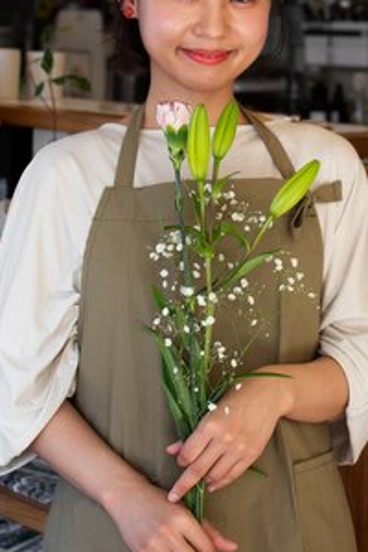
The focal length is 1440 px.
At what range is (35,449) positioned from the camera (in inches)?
65.3

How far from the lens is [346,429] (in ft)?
5.74

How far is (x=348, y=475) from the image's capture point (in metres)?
2.30

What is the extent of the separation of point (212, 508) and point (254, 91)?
13.8ft

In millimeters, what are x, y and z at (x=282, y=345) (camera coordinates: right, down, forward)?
(113, 79, 1665)

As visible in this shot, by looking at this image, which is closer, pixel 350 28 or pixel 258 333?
pixel 258 333

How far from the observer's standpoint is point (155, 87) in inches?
67.1

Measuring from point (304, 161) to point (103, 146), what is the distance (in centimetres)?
24

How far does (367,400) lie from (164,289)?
27cm

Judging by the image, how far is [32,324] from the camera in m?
1.63

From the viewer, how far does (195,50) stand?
1.61 metres

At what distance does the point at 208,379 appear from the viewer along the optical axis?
64.8 inches

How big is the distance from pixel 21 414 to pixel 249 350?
27 centimetres

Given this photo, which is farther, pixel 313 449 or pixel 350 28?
pixel 350 28

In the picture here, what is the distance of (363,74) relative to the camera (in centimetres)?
560

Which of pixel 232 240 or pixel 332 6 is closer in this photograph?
pixel 232 240

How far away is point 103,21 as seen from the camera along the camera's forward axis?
624 centimetres

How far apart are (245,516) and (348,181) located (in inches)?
16.2

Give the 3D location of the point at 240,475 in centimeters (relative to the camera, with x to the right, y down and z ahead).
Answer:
(6, 22, 161)

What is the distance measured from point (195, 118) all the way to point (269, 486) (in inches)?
18.4

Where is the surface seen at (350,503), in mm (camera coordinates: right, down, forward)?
(264, 359, 2304)
